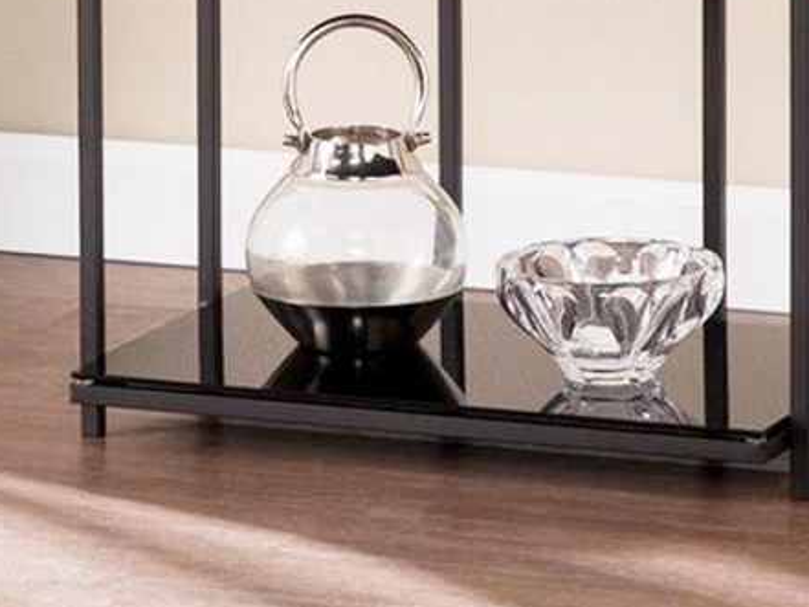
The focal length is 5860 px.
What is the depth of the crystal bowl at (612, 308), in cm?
482.7
